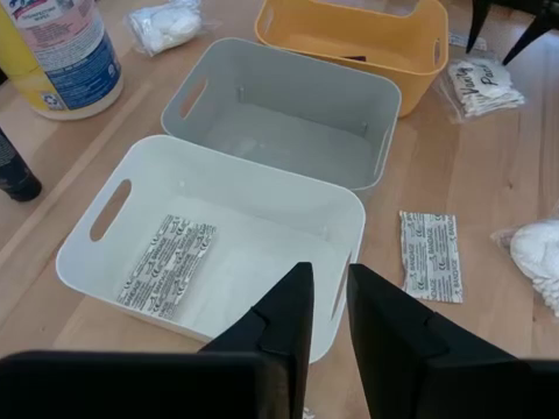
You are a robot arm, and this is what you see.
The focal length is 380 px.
Operator: The spot at [334, 34] — depth? Tell me briefly.
Robot: Roughly 49.0 centimetres.
Operator: The white tray at [104, 251] — depth? Tell me briefly.
Robot: Roughly 30.6 centimetres.
Operator: The spot at [7, 229] — depth? Tell me briefly.
Robot: Roughly 35.8 centimetres.
Operator: The spot at [319, 313] — depth? Tell me briefly.
Robot: Roughly 31.5 centimetres.
Operator: The spot at [47, 255] — depth? Tell me briefly.
Robot: Roughly 34.7 centimetres.
Operator: The spot at [170, 204] — depth? Tell me briefly.
Robot: Roughly 36.7 centimetres.
